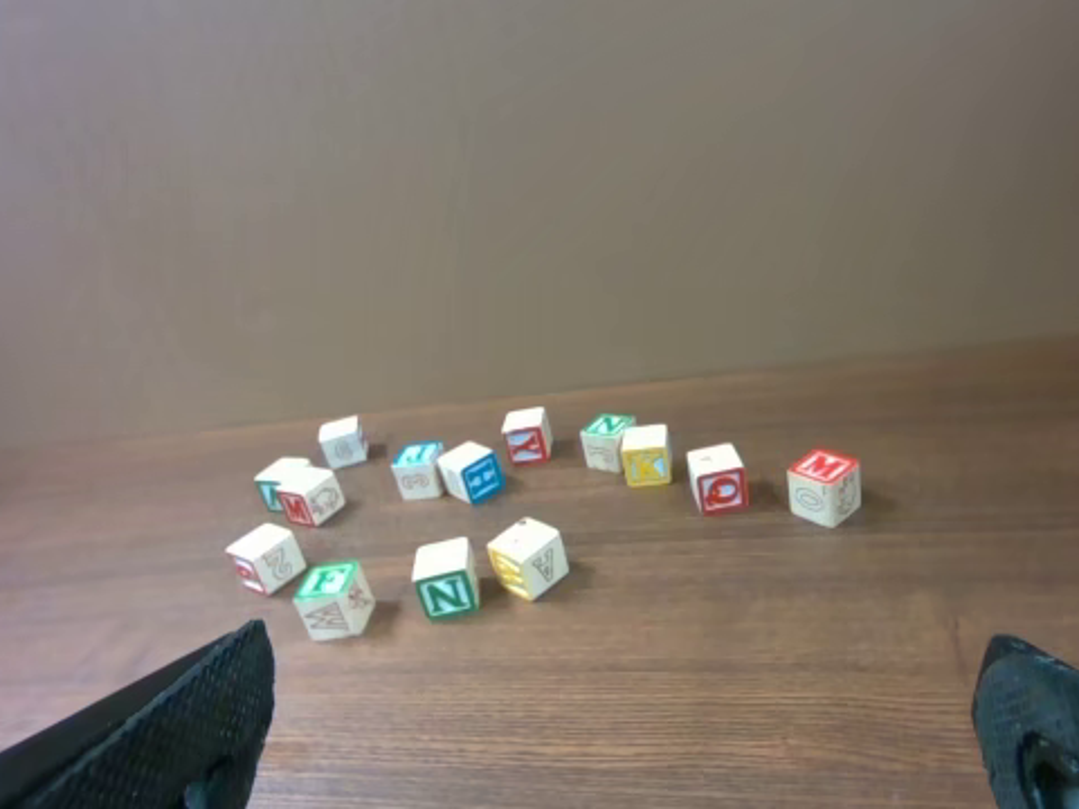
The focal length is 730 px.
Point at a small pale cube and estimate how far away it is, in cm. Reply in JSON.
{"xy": [333, 598], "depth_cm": 38.6}
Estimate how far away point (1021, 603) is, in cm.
33.2
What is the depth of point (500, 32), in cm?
52.3
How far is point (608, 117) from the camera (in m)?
0.541
